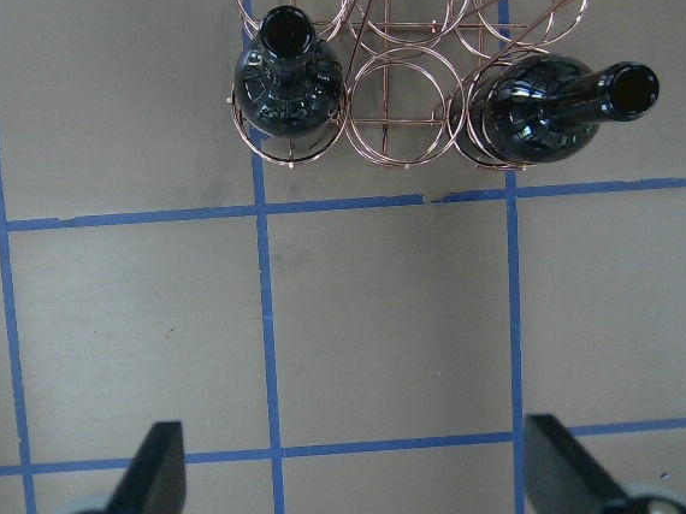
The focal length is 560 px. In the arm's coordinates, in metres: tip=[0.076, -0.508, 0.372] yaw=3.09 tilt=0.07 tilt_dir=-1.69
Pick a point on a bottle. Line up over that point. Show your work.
Bottle: at (288, 80)
Going straight down, the gripper lands at: (320, 277)
Gap right in the picture ≈ -0.022 m
Gap up in the picture ≈ 0.137 m
Picture right, in the arm's axes = (cos(yaw), sin(yaw)) = (cos(3.09), sin(3.09)) = (-0.999, 0.052)
Picture up, in the arm's axes = (-sin(yaw), cos(yaw)) = (-0.052, -0.999)
Move = gap right · picture right + gap up · picture up = -0.022 · (-0.999, 0.052) + 0.137 · (-0.052, -0.999) = (0.015, -0.138) m
Target = tip + move = (0.076, -0.508) + (0.015, -0.138) = (0.091, -0.646) m
Length of the move = √(0.015² + (-0.138)²) = 0.139 m
Lined up before moving (within 0.02 m)? 0.139 ≥ 0.02, so no
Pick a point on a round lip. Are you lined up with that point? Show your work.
Round lip: at (279, 13)
Going straight down, the gripper lands at: (320, 277)
Gap right in the picture ≈ -0.024 m
Gap up in the picture ≈ 0.158 m
Picture right, in the arm's axes = (cos(yaw), sin(yaw)) = (cos(3.09), sin(3.09)) = (-0.999, 0.052)
Picture up, in the arm's axes = (-sin(yaw), cos(yaw)) = (-0.052, -0.999)
Move = gap right · picture right + gap up · picture up = -0.024 · (-0.999, 0.052) + 0.158 · (-0.052, -0.999) = (0.016, -0.159) m
Target = tip + move = (0.076, -0.508) + (0.016, -0.159) = (0.092, -0.667) m
Length of the move = √(0.016² + (-0.159)²) = 0.160 m
Lined up (within 0.02 m)? 0.160 ≥ 0.02, so no
